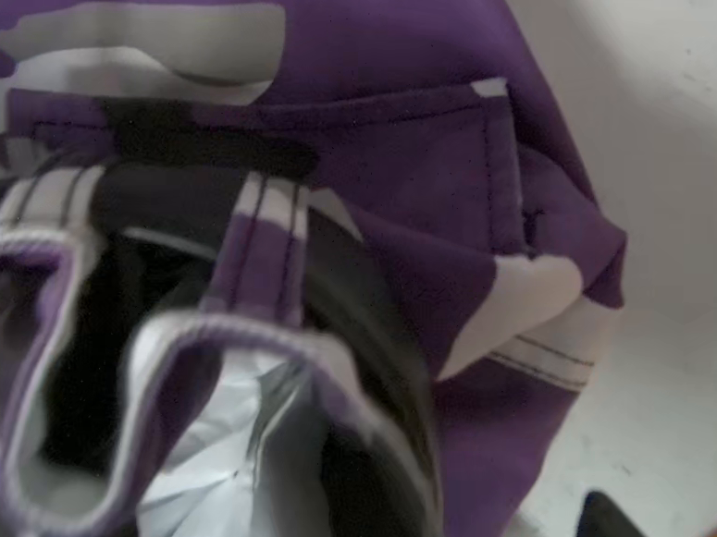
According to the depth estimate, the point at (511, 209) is 5.7 inches from the camera.
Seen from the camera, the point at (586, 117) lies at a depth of 7.2 inches.
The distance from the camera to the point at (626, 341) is 7.1 inches.
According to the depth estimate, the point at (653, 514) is 7.0 inches from the camera.
